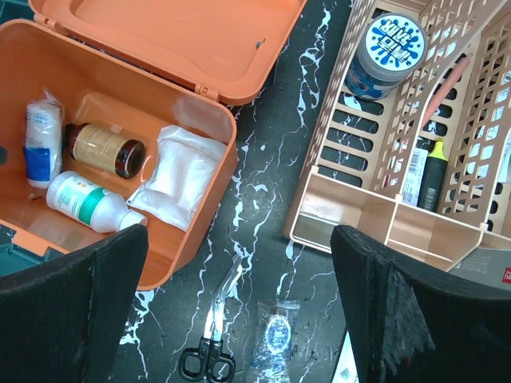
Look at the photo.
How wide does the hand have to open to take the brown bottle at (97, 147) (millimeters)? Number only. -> 41
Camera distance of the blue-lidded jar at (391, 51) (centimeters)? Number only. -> 30.8
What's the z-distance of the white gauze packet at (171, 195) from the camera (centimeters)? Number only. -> 33.3
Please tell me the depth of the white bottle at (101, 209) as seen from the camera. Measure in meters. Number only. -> 0.317
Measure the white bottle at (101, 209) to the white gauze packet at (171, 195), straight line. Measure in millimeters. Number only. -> 70
